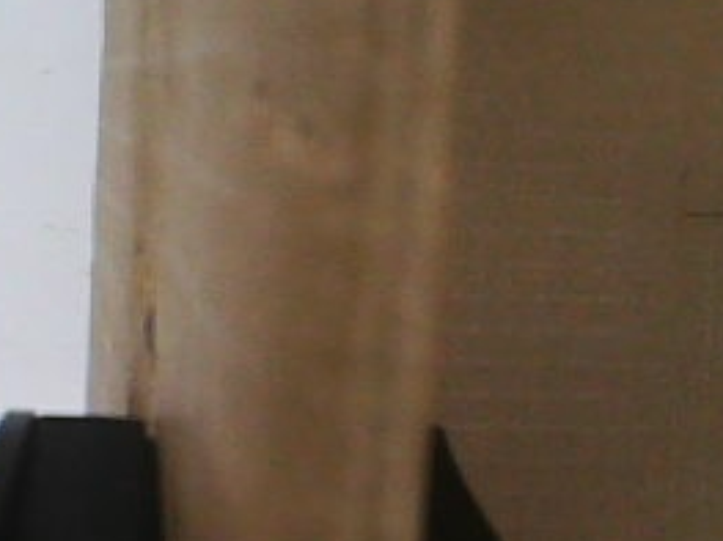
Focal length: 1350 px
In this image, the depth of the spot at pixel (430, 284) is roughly 7 cm.
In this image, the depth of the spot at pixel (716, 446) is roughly 35 cm.
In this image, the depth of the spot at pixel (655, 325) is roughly 34 cm.
